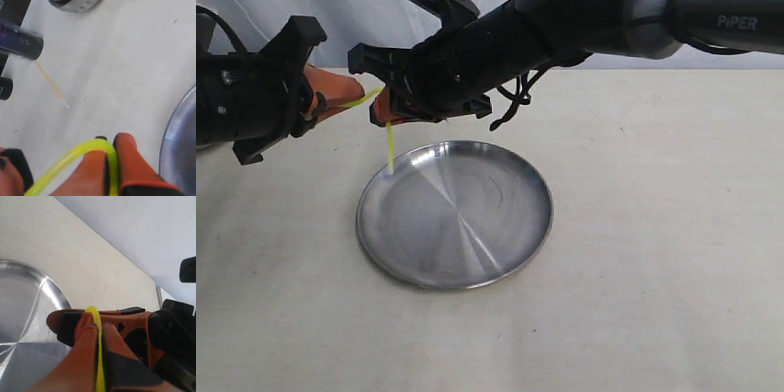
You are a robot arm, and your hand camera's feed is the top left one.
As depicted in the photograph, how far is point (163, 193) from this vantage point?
66 millimetres

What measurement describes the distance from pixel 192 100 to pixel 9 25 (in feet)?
1.463

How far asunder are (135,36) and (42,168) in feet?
1.087

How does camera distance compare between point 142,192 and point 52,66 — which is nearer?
point 142,192

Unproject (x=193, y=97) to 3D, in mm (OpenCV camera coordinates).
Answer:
(122, 0, 285)

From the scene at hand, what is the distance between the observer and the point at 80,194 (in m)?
0.068

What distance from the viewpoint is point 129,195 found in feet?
0.216

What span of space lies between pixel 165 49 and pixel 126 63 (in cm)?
7.6

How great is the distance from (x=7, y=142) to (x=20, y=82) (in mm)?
167

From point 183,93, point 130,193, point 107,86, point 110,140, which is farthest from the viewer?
point 107,86

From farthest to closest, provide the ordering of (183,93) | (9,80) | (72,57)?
(9,80)
(72,57)
(183,93)

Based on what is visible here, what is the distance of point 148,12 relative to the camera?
1.243ft

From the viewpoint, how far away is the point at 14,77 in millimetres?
691

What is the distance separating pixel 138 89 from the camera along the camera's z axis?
35.7 centimetres

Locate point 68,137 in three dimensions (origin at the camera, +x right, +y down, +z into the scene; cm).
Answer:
(-5.8, 7.7, 45.3)

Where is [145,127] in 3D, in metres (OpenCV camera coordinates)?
(0.071, 0.044, 0.332)

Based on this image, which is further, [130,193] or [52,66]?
[52,66]

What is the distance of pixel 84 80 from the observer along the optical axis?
45.7 cm

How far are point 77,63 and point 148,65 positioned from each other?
18.4cm

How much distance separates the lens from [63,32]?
554 millimetres

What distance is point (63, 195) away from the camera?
0.222 feet

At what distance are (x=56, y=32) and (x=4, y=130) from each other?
1.023 ft

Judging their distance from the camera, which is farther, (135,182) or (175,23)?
(175,23)
